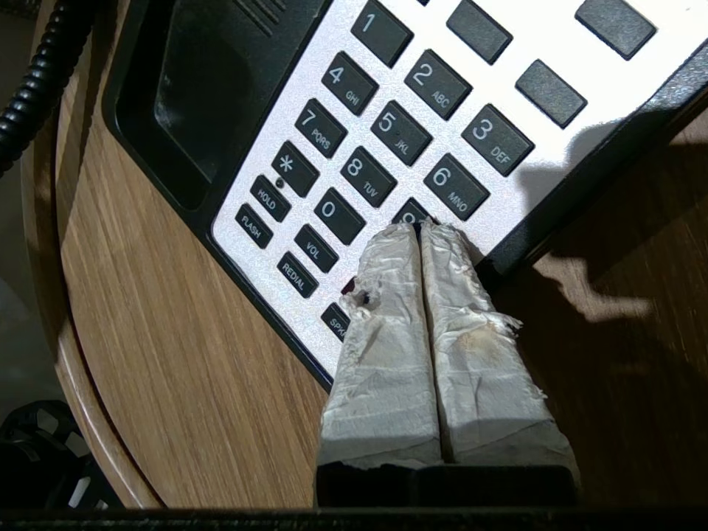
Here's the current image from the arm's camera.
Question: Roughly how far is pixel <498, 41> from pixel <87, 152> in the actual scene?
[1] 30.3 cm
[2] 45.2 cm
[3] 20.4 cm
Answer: [3]

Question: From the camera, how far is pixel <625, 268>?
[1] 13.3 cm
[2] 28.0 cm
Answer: [1]

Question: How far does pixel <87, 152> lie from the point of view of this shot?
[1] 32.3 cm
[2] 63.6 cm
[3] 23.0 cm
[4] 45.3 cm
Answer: [3]

